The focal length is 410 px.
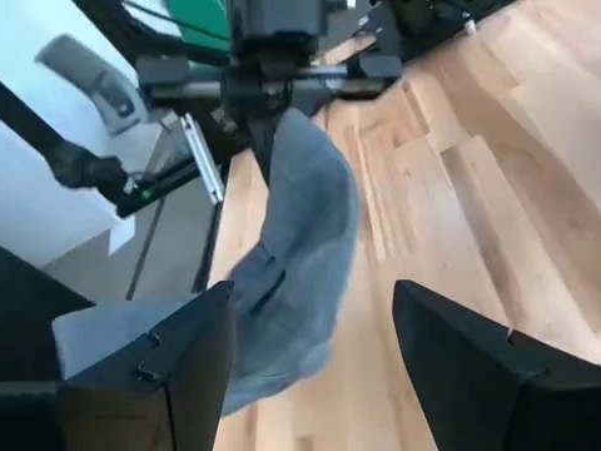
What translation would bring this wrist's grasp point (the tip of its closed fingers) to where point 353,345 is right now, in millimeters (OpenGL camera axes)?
(41, -86, -247)

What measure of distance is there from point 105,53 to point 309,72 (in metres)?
3.045

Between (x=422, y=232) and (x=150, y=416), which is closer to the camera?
(x=150, y=416)

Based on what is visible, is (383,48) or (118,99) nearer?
(383,48)

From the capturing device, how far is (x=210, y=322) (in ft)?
0.261

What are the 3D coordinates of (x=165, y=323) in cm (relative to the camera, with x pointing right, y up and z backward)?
(-2.6, -1.9, -7.7)

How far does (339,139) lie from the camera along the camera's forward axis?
572 mm

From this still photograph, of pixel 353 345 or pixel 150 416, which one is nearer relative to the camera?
pixel 150 416

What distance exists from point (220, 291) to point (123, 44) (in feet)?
1.996

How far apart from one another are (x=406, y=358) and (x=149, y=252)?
275.3 cm

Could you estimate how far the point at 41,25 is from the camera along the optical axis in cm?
255.4

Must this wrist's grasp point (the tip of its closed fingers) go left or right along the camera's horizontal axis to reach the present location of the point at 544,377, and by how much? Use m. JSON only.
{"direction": "right", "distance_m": 0.030}

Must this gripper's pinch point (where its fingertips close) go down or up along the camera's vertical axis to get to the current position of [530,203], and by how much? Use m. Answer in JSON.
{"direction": "up", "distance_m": 0.037}

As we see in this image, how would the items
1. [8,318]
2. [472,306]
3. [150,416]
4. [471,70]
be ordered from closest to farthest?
1. [150,416]
2. [472,306]
3. [471,70]
4. [8,318]

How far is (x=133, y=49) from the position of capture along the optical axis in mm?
585

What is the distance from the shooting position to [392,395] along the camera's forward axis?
1.020 feet

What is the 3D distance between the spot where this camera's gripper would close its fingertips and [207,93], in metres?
0.221

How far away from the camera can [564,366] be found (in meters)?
0.063

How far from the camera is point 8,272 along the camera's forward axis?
1.976m

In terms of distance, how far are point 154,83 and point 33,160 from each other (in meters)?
2.967

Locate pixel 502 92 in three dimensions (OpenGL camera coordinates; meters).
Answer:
(0.221, 0.146, -0.452)

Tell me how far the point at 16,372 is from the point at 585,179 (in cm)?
248.1

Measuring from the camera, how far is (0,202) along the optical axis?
108.32 inches

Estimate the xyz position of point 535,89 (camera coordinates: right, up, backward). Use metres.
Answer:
(0.242, 0.141, -0.428)

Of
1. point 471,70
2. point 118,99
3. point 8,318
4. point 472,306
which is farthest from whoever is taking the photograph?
point 118,99

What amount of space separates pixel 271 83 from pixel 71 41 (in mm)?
2965

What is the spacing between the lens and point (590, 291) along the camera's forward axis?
28.4 cm
